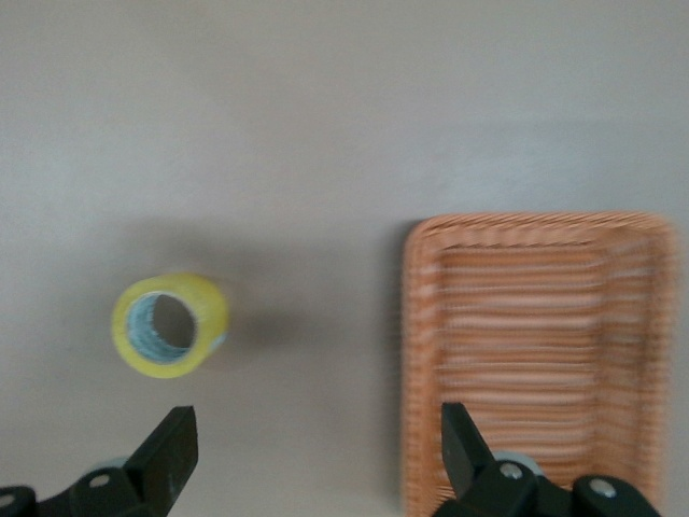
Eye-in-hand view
Side to side, the width of the tape at (142, 347) is about 11.8 centimeters.
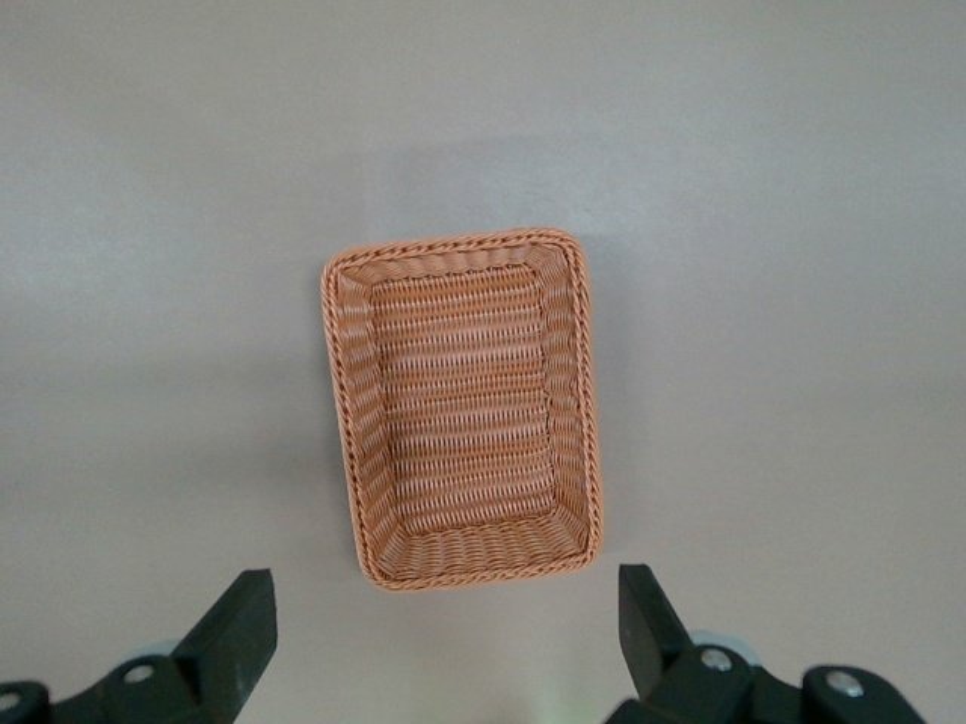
Side to side, the width of the basket at (458, 335) is about 24.1 centimeters.
